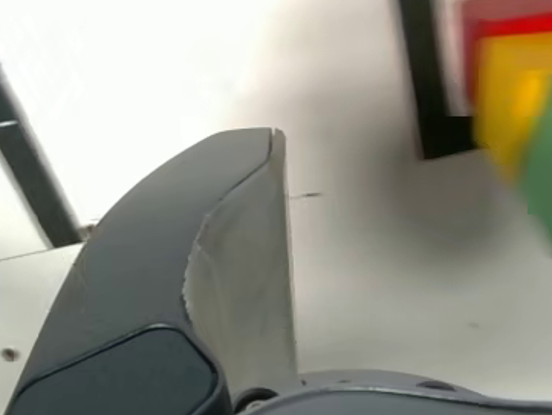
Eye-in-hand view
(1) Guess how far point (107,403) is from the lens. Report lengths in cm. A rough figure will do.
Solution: 7 cm
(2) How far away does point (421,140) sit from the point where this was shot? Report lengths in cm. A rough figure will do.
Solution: 27 cm
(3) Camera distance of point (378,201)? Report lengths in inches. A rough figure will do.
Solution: 11 in
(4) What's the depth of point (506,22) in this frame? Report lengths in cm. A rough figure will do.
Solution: 21 cm
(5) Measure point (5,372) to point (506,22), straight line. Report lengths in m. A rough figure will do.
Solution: 0.32 m
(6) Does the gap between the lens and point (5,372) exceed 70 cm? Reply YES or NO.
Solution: NO
